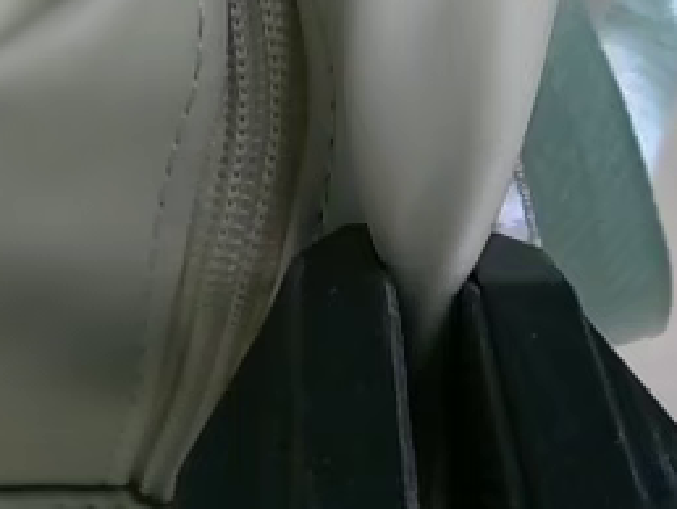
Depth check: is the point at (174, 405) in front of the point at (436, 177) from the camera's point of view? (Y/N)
N

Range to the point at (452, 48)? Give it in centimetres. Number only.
8.7

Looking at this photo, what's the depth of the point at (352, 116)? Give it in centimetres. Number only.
8.8

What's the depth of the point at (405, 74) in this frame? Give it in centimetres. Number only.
8.7

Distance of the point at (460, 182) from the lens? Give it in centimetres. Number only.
8.3

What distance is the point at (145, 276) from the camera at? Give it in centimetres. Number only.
10.1

